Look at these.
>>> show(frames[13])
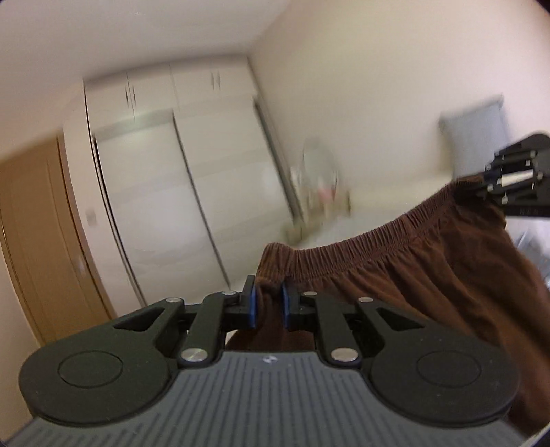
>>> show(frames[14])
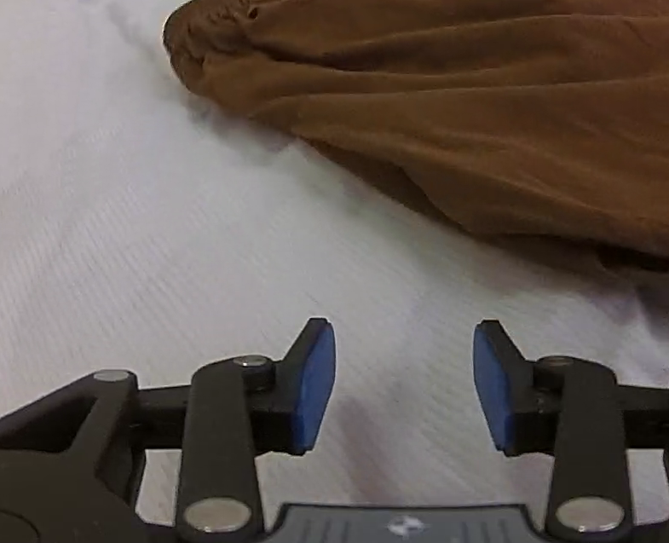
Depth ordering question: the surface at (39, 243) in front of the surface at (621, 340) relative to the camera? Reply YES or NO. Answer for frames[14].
NO
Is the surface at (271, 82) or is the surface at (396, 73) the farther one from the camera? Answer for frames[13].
That's the surface at (271, 82).
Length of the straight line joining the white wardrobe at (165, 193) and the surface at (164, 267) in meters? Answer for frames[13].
Estimated: 0.65 m.
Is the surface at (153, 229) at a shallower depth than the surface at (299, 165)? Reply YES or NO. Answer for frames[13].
YES
